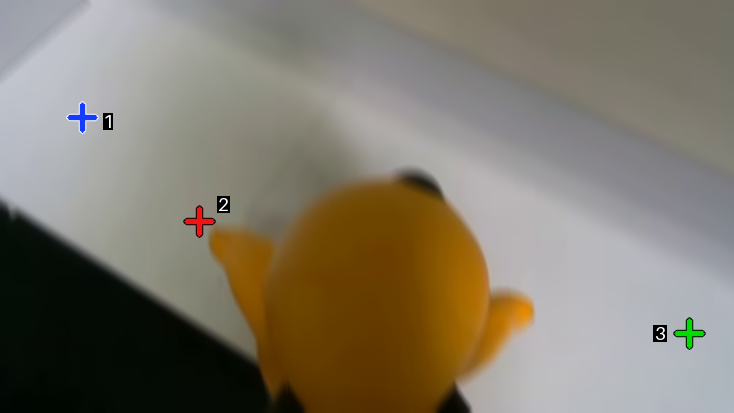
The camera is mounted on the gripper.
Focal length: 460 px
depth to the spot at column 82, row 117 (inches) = 8.8
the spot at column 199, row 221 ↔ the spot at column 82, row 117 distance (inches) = 3.4
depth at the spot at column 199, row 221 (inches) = 8.1
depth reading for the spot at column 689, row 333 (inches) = 7.9
